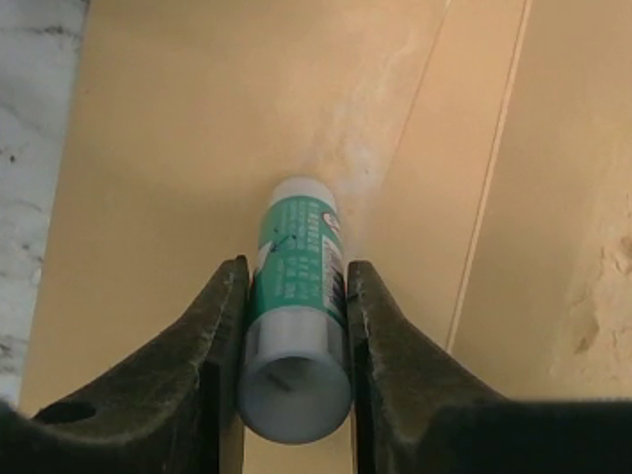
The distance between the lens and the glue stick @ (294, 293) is 13.0 centimeters.
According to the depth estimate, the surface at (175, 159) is 18.0 centimeters from the camera.
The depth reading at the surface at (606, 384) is 19.3 centimeters.
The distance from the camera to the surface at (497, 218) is 18.5 centimeters.
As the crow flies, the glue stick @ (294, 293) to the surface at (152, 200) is 6.8 centimeters.
